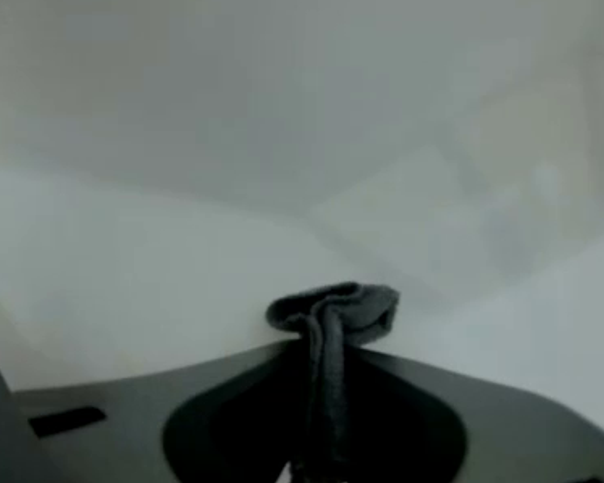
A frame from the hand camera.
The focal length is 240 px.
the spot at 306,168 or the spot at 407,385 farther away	spot at 306,168
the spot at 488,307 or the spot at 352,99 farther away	spot at 352,99
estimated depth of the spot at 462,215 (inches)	4.1
